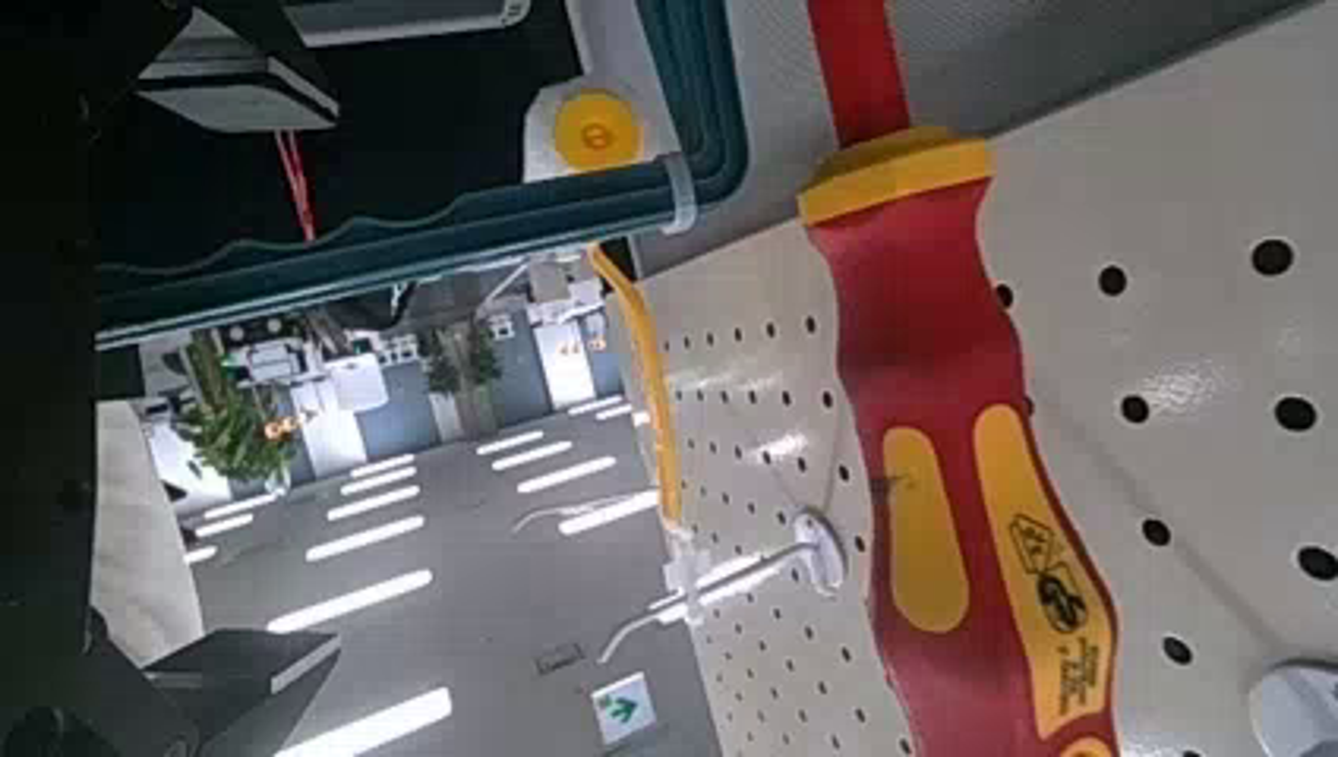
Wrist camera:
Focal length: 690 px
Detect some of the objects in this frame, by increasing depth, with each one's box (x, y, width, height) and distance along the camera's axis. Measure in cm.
- yellow plastic strip: [975, 407, 139, 331], 8.1 cm
- yellow plastic strip: [884, 429, 85, 205], 8.5 cm
- white pegboard: [644, 3, 694, 754], 13.6 cm
- yellow round button: [555, 91, 89, 82], 21.0 cm
- yellow plastic strip: [590, 246, 92, 281], 25.9 cm
- ceiling light: [306, 517, 120, 44], 435.9 cm
- green plant: [180, 337, 117, 146], 521.7 cm
- green plant: [467, 322, 35, 63], 547.1 cm

